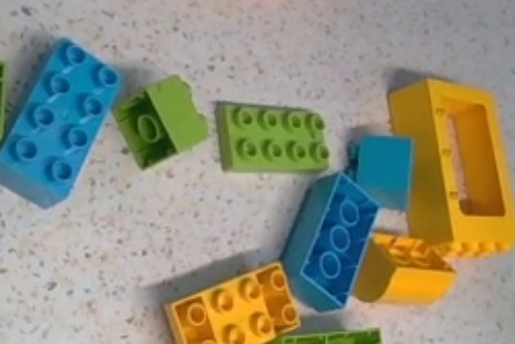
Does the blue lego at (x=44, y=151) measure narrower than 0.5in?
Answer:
No.
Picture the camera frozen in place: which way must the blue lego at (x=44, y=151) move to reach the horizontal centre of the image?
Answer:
Right.
